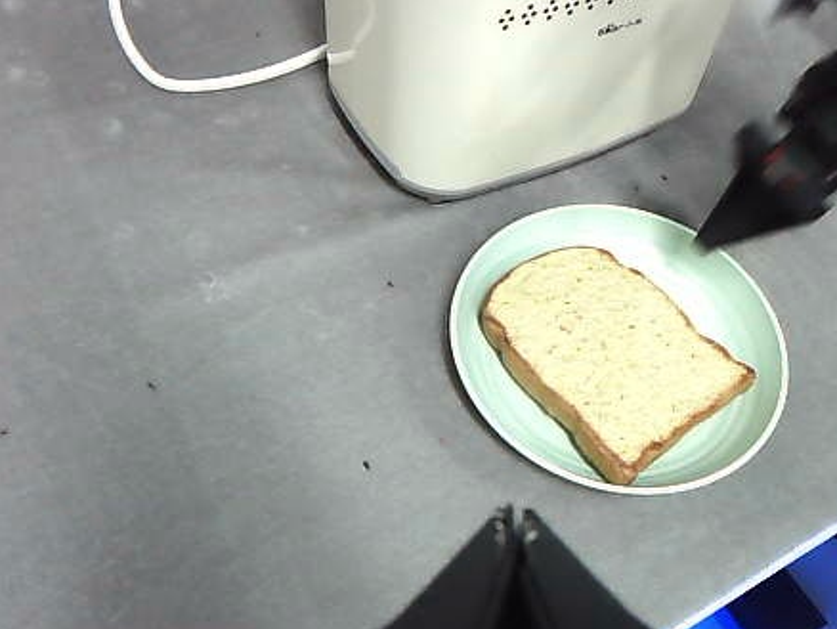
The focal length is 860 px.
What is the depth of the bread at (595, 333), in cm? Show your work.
True span ≈ 13.9 cm
Edges: (530, 260), (685, 432)
Apparent span = √((685 − 530)² + (432 − 260)²) = 232 px
Depth = focal length × true span / apparent span = 860 × 13.9 / 232 = 51.5 cm
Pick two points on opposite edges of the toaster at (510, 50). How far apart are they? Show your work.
True span ≈ 24.4 cm
Edges: (327, 50), (711, 50)
Apparent span = 711 − 327 = 384 px
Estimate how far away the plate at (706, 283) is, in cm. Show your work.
True span ≈ 19.6 cm
Edges: (451, 349), (784, 349)
Apparent span = 784 − 451 = 333 px
Depth = focal length × true span / apparent span = 860 × 19.6 / 333 = 50.6 cm
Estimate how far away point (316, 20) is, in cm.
64.7
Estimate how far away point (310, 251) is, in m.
0.534
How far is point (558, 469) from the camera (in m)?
0.465
